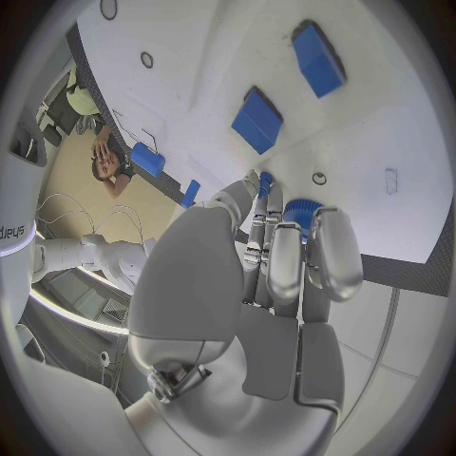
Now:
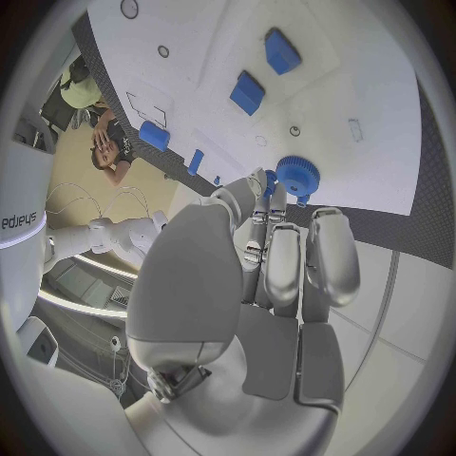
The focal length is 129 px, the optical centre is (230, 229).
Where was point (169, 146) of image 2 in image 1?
[165, 170]
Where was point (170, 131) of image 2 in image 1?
[164, 155]
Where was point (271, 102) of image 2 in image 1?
[290, 137]
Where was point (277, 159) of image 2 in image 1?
[290, 200]
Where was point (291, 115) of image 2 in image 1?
[315, 156]
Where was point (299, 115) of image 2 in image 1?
[327, 158]
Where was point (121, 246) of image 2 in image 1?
[110, 271]
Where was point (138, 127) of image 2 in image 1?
[131, 147]
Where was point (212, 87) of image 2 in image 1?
[209, 109]
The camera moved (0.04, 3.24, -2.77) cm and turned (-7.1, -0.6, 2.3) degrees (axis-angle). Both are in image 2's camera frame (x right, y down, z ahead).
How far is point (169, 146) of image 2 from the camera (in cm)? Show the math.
In image 1: (165, 170)
Lens distortion: too large to triangulate
Depth by eye ≈ 27.1 cm
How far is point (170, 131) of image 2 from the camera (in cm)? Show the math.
In image 1: (164, 155)
Lens distortion: too large to triangulate
Depth by eye ≈ 20.6 cm
